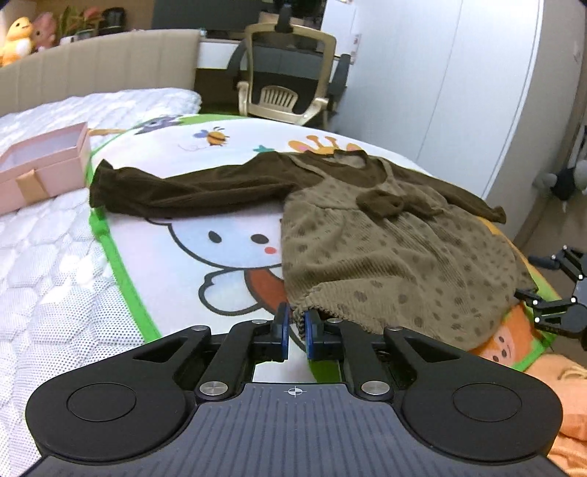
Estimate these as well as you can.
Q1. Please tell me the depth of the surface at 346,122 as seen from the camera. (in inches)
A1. approximately 61 in

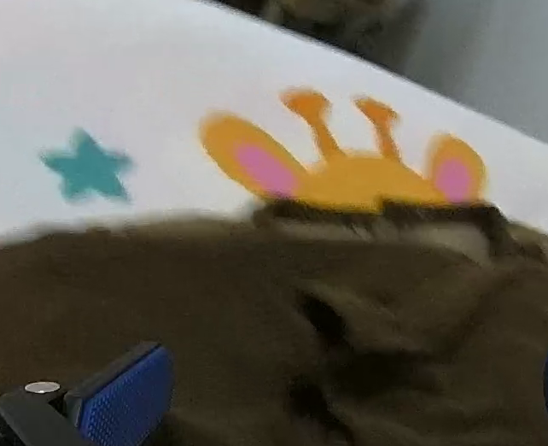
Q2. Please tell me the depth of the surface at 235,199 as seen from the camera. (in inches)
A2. approximately 12 in

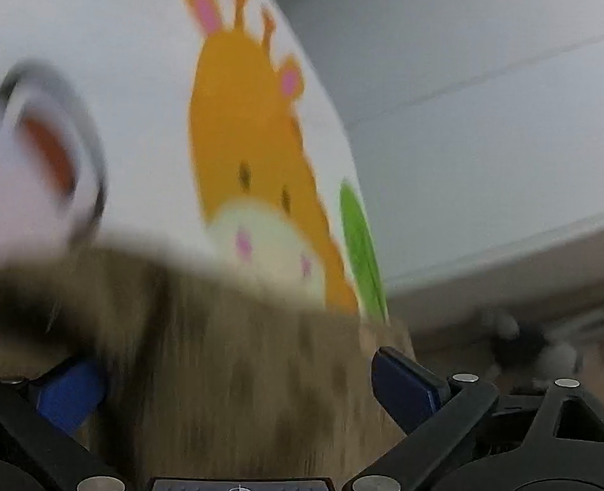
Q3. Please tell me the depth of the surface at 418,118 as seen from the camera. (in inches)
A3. approximately 40 in

